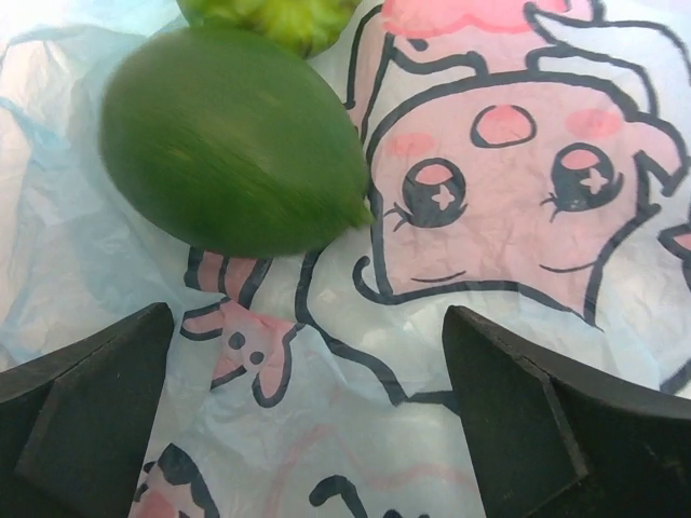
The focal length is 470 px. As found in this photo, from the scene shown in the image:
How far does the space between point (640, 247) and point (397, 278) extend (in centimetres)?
8.4

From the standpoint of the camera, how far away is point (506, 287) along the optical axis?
0.164 metres

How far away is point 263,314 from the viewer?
164 mm

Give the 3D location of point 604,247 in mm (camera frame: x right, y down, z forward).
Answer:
(89, -4, 167)

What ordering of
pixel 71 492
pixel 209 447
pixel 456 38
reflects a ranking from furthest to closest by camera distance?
pixel 456 38 → pixel 209 447 → pixel 71 492

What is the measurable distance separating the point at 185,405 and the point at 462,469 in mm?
94

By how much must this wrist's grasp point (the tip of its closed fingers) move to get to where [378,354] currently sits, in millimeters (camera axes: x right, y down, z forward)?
(23, 14, 10)

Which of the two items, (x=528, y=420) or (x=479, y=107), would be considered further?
(x=479, y=107)

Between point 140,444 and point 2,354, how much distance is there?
85 mm

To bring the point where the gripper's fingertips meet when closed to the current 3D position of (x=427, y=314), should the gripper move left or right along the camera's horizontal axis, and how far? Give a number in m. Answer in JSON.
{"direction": "right", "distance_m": 0.040}

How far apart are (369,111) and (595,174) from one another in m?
0.084

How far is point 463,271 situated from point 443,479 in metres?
0.068

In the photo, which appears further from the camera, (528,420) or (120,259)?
(120,259)

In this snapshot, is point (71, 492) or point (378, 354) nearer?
point (71, 492)

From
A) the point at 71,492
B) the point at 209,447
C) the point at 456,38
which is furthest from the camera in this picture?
the point at 456,38

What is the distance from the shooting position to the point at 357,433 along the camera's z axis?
0.510 feet

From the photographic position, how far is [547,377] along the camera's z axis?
8.9 cm

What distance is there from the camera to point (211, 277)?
0.167 meters

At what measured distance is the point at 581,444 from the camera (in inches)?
3.00

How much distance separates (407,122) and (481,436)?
4.47 inches

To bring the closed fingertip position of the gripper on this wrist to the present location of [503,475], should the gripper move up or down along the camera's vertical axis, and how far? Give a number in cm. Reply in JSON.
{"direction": "down", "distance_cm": 3.0}

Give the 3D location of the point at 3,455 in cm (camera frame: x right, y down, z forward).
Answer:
(-5.0, 2.9, 6.4)

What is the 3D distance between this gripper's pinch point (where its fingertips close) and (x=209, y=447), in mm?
58

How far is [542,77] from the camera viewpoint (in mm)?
180

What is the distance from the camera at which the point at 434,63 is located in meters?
0.183

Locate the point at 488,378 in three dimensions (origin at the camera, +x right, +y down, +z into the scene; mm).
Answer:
(34, 29, 115)

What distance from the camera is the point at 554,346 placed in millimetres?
160
